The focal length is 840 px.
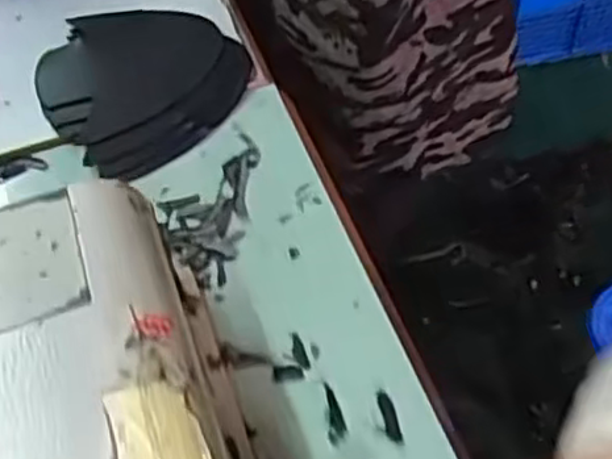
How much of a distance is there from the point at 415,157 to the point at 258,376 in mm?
633

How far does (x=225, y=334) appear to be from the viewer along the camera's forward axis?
0.59m

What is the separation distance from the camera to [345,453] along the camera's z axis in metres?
0.53

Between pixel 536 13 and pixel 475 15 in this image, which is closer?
pixel 475 15

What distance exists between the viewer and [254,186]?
659 mm

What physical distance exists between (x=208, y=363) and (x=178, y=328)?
11.8cm

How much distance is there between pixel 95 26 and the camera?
78.3 cm

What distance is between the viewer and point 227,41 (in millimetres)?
766

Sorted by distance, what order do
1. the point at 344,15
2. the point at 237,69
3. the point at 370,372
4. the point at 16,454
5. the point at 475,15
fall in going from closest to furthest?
1. the point at 16,454
2. the point at 370,372
3. the point at 237,69
4. the point at 344,15
5. the point at 475,15

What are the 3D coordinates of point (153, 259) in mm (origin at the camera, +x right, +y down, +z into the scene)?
(-87, 17, 472)

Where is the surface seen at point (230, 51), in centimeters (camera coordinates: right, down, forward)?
(-6.8, -16.1, 75.1)

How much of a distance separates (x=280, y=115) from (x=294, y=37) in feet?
1.00

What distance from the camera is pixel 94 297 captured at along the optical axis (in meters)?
0.44

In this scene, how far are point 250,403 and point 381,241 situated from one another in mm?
923

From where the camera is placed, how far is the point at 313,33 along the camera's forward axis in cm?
96.0

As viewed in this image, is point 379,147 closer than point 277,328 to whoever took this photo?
No

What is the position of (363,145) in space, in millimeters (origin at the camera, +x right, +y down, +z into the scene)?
(72, -107, 1072)

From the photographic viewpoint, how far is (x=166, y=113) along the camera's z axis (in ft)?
2.31

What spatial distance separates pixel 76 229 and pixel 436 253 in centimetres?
104.6

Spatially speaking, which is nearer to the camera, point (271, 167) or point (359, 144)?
point (271, 167)

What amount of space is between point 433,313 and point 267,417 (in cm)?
85.9

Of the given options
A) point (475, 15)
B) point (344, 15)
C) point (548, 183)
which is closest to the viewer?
point (344, 15)

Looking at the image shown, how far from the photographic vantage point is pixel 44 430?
0.40 m
